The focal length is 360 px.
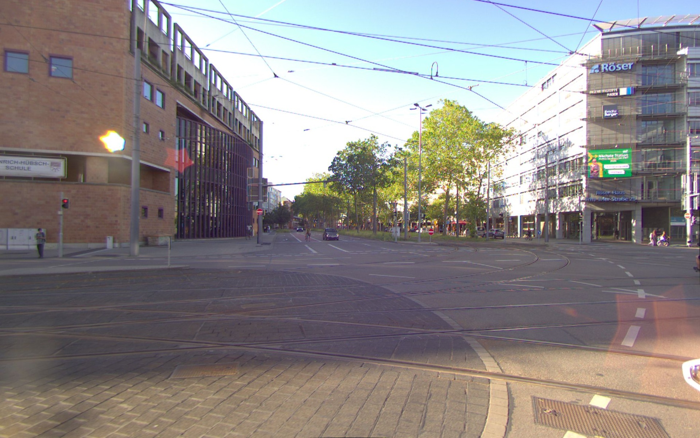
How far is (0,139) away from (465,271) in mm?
30858

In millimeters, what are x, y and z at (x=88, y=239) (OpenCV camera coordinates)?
(-18860, 1242, 25659)

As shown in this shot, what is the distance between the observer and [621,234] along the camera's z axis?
4897 cm

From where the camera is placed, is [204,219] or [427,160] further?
[427,160]

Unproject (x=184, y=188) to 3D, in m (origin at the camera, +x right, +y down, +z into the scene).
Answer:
(-16.66, -3.12, 35.53)

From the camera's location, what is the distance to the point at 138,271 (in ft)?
37.1

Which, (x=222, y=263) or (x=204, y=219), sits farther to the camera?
(x=204, y=219)

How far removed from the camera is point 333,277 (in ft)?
33.9

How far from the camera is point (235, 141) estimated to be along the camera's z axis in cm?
4294

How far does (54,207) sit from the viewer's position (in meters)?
25.1

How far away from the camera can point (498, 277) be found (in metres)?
10.7

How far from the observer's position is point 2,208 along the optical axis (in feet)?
79.5

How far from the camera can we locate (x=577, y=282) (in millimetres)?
9971

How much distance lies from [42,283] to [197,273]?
3.64m

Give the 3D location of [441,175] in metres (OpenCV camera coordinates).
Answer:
(12.67, -6.29, 51.17)

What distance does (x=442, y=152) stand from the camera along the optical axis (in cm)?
4864

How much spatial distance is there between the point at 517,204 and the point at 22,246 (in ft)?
212

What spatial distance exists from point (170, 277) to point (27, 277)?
148 inches

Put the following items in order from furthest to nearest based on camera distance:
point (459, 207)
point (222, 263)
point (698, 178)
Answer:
1. point (459, 207)
2. point (698, 178)
3. point (222, 263)

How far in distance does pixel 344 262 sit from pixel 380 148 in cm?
3666

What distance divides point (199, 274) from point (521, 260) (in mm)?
13405

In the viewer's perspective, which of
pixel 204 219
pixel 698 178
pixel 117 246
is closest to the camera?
pixel 117 246

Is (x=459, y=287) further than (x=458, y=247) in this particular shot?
No
